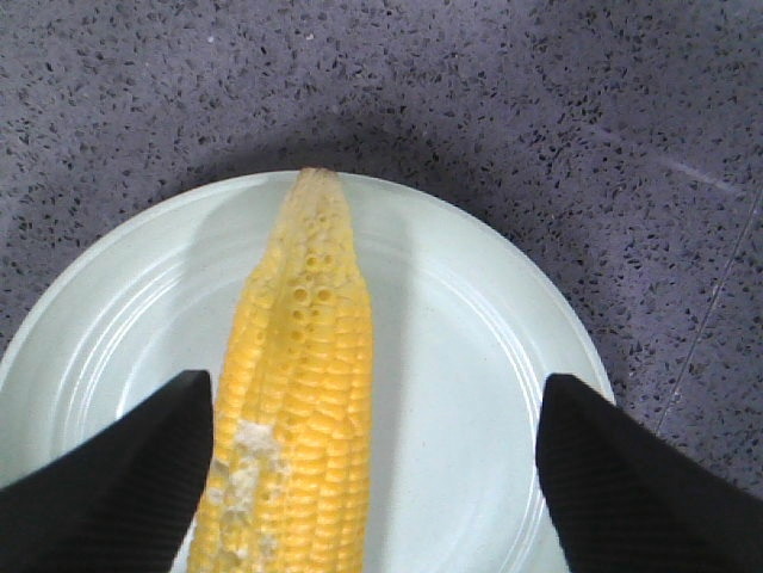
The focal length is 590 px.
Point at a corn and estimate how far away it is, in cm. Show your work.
Position in the image: (304, 359)
Endpoints: (224, 367), (372, 381)
Size in the image = √((372 − 224)² + (381 − 367)²) = 149 px
Actual size ≈ 3.8 cm
Distance = focal length × actual size / size in the image = 590 × 3.8 / 149 = 15.0 cm
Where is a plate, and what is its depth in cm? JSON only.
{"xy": [477, 359], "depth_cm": 19.0}
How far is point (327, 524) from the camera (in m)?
0.145
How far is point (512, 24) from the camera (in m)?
0.194
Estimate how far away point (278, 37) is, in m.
0.186
